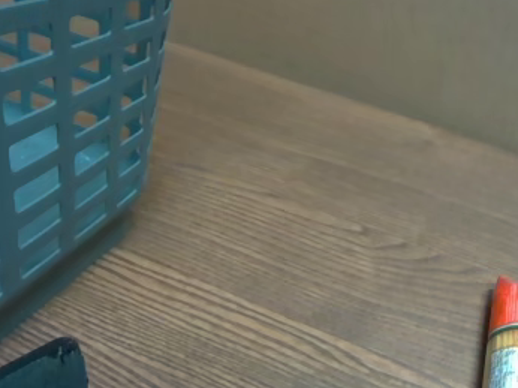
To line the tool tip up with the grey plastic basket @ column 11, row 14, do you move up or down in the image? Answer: up
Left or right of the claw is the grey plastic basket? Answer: left
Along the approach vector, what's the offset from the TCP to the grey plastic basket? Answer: 11.0 centimetres
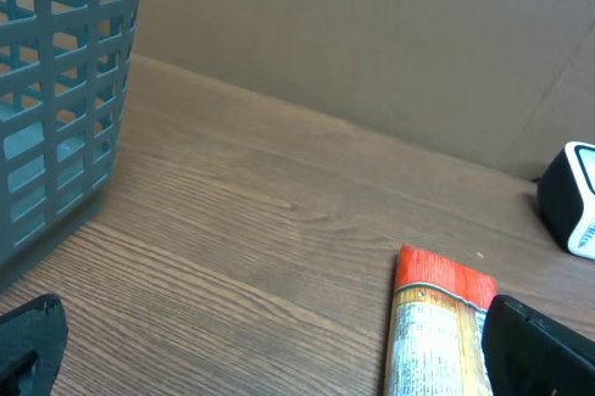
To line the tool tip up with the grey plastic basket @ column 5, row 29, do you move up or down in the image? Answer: up
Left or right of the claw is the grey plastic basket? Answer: left
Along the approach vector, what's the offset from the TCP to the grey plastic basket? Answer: 11.0 centimetres
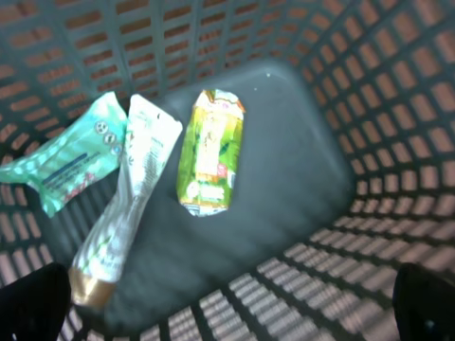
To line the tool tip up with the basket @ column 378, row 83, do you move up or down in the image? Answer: up
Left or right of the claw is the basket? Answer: right
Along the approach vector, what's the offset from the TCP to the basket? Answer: 24.2 centimetres
